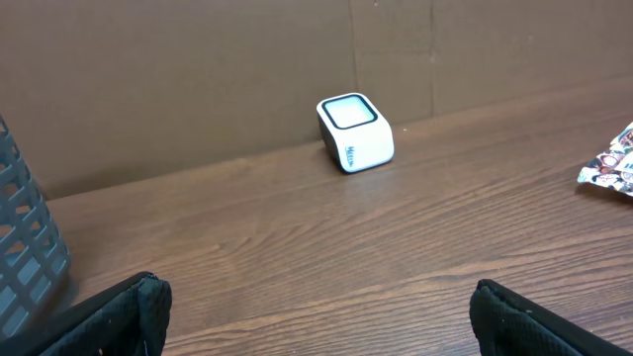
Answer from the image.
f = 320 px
Left/right offset of the packet with respect to the end effector, in cm? Use signs: + is left. -> -31.8
What's the along-axis gap between the gripper tips and the packet, in cm? -> 24.6
